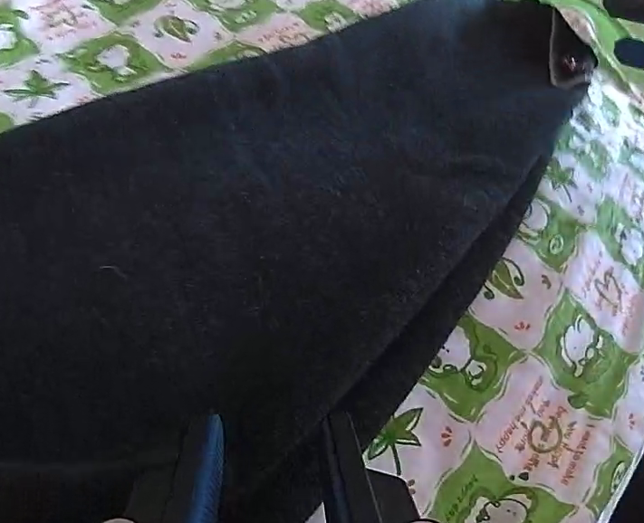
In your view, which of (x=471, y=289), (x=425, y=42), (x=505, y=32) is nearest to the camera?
(x=471, y=289)

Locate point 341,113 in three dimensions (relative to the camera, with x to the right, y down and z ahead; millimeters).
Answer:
(9, -59, 218)

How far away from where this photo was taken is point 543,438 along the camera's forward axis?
0.606 feet

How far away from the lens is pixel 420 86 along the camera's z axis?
0.244 metres

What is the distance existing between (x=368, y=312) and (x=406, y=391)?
30 millimetres

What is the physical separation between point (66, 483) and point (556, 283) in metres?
0.198

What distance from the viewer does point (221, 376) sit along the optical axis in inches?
5.78

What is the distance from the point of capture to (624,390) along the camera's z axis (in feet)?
0.661

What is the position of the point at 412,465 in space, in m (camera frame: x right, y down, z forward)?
(0.030, 0.065, 0.169)

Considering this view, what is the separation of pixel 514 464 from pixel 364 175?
117 mm

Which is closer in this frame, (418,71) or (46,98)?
(46,98)

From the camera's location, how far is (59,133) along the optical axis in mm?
163

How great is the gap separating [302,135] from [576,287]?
13.3 centimetres

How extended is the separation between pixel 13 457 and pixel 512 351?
0.171 metres

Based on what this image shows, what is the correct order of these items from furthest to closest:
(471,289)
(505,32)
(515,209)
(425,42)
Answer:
(505,32)
(425,42)
(515,209)
(471,289)

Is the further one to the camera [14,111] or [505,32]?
[505,32]

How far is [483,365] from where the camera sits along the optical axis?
19.6cm

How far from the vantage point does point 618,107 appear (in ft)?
1.140

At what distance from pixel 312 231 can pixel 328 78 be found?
0.078 m

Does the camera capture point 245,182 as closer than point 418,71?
Yes

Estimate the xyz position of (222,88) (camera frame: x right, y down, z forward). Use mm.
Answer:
(-36, -65, 198)

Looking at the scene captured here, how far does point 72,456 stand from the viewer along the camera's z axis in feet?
0.398

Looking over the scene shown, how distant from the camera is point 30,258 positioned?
0.141 metres
